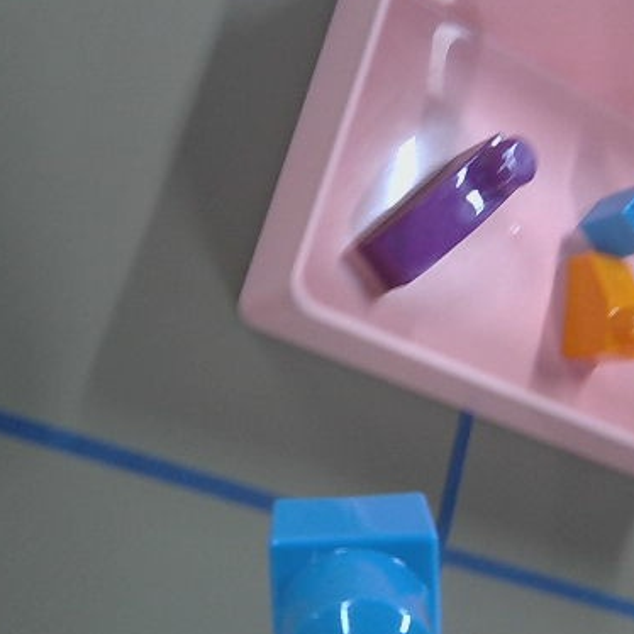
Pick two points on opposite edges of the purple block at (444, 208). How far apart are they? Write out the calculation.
True size ≈ 10.7 cm
Edge pixels: (374, 269), (523, 141)
Size in the image = √((523 − 374)² + (269 − 141)²) = 196 px
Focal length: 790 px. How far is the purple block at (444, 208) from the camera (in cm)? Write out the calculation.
Distance = focal length × true size / size in the image = 790 × 10.7 / 196 = 43.1 cm
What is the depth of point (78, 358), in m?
0.38
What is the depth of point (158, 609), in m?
0.38
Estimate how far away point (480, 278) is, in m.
0.48
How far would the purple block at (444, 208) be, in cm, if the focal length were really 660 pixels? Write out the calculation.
Distance = focal length × true size / size in the image = 660 × 10.7 / 196 = 36.0 cm
